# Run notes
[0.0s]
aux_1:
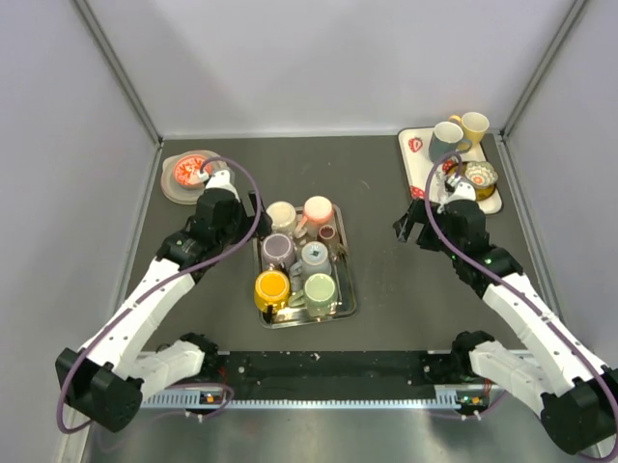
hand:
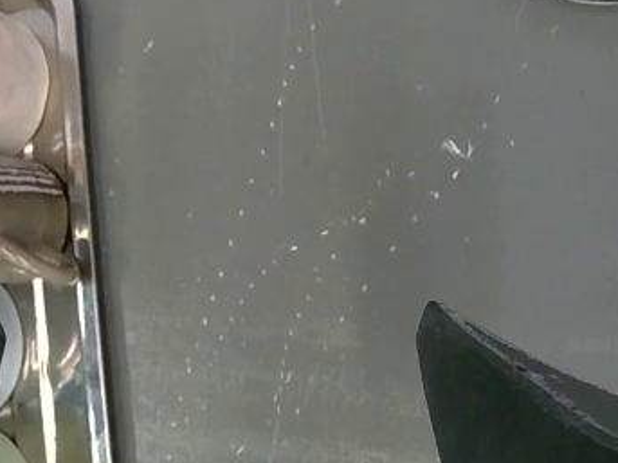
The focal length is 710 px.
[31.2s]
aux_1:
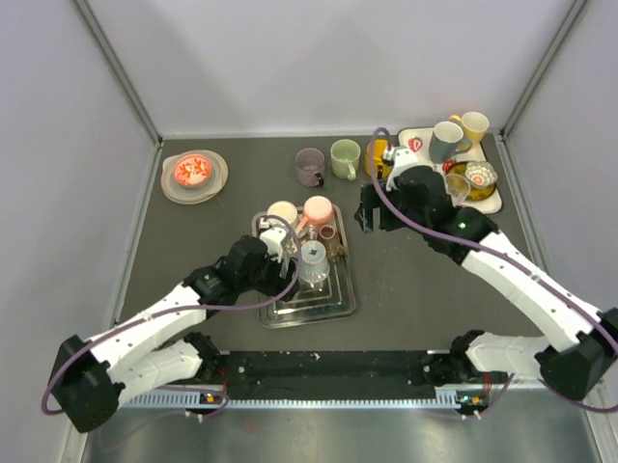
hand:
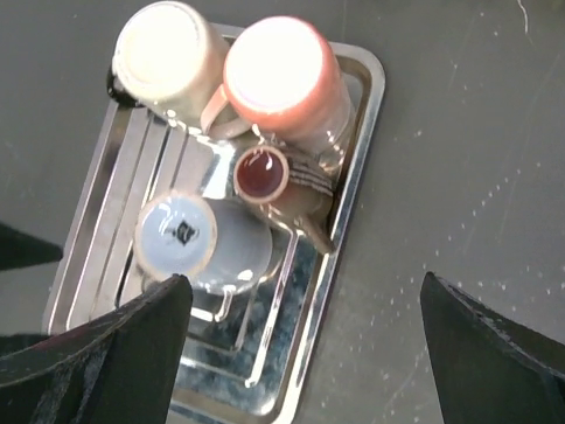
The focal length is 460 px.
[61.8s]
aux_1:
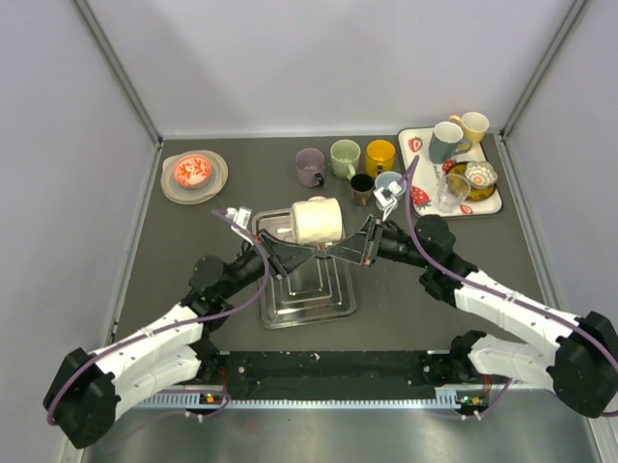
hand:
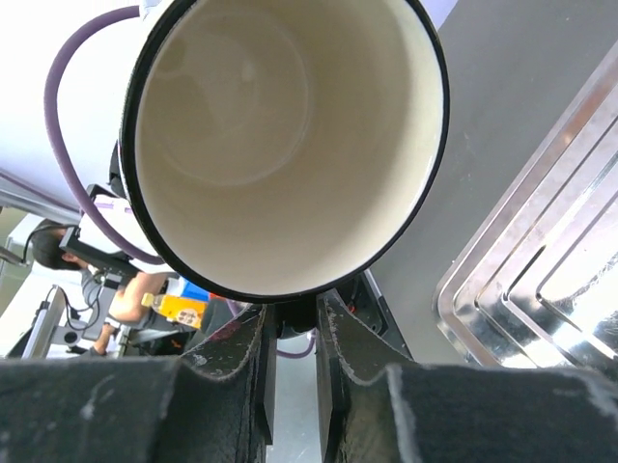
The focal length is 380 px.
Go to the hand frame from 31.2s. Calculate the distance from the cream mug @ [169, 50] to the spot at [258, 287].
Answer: 0.205 metres
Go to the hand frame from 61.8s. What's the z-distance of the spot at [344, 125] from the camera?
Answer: 0.141 metres
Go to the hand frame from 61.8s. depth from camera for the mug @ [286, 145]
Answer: 0.150 metres
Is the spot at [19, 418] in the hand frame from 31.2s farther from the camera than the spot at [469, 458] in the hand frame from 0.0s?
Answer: no
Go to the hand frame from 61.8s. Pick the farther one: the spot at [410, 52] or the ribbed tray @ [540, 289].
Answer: the ribbed tray @ [540, 289]
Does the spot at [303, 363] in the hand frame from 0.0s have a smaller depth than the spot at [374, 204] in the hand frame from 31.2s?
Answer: yes
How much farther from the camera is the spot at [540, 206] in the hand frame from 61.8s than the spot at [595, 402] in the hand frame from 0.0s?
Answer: 0.253 metres
